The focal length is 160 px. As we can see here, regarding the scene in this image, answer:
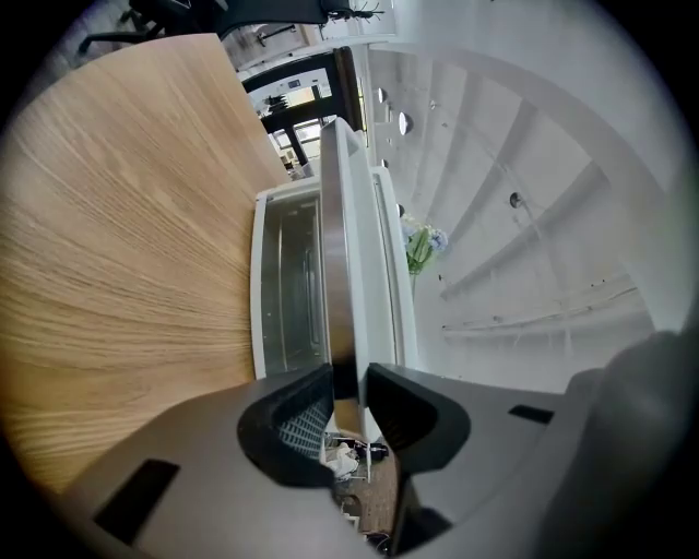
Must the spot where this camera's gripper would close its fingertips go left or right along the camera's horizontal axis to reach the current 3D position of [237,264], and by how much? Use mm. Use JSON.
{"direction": "left", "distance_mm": 201}

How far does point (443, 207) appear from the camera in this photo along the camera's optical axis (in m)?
4.958

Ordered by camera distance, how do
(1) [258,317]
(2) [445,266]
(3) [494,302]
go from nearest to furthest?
(1) [258,317], (3) [494,302], (2) [445,266]

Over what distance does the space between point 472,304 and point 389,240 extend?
198.80 inches

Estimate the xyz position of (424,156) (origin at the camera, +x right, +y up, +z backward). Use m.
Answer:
(2.768, 4.553, -4.815)

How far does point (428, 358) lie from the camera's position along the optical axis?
5344mm

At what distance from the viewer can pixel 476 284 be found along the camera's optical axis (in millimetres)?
3672

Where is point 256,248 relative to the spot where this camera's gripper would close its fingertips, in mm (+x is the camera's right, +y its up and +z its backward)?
(-178, 116, -171)

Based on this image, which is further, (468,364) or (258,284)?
(468,364)

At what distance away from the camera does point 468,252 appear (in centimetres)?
408.6

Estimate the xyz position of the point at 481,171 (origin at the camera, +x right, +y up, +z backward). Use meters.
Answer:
(3.071, 2.546, -2.764)

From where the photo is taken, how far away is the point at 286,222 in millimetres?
290

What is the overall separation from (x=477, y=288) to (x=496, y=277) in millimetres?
801

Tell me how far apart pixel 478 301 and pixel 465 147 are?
4030 mm

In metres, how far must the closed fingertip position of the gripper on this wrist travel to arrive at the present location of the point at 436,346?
6.574

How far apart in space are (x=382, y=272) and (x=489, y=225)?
447.1 cm

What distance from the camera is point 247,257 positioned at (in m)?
0.285

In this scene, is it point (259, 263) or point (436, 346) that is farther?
point (436, 346)

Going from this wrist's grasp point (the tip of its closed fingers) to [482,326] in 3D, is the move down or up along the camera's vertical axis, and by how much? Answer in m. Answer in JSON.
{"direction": "down", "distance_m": 0.950}

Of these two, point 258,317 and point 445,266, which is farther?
point 445,266

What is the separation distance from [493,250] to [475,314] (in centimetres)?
174.8

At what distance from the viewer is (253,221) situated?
1.005 ft

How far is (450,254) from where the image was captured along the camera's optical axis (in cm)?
515.9

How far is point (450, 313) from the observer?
5208 millimetres

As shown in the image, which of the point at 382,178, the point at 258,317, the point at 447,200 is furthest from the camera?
the point at 447,200

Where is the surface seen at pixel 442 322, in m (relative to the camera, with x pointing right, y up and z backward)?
(3.525, -1.509, -5.544)

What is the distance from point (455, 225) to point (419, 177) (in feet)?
9.275
